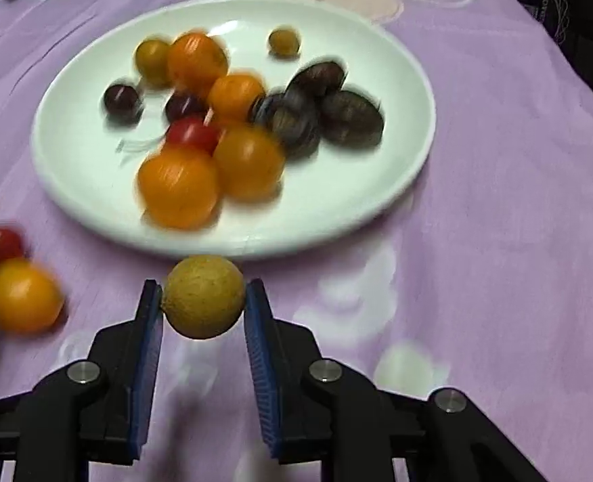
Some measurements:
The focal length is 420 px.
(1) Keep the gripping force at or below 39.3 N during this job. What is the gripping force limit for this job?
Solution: The gripping force limit is 39.3 N.
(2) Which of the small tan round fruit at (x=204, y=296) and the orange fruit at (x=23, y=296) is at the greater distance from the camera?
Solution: orange fruit
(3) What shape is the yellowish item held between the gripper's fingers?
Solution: Round, like a ball.
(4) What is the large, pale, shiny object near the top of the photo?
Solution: A plate.
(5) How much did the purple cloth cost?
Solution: Can't tell from the photo.
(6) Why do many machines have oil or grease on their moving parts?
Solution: It reduces friction and wear where the parts rub together.
